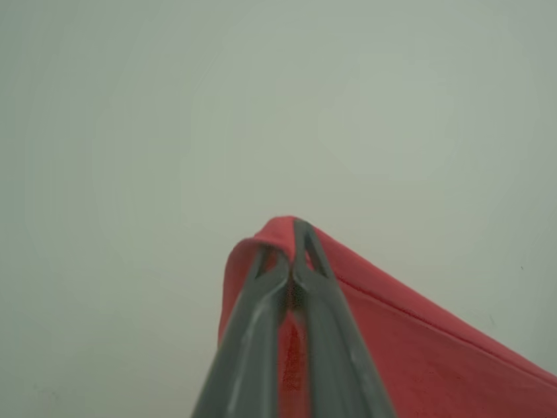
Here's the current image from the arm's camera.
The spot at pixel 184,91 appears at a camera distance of 43.8 cm.
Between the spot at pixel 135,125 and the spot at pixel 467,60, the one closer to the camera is the spot at pixel 135,125.
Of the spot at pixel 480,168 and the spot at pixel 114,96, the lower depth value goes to the spot at pixel 114,96.
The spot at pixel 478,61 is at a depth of 53.8 cm.
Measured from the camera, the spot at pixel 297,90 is 46.9 cm away.
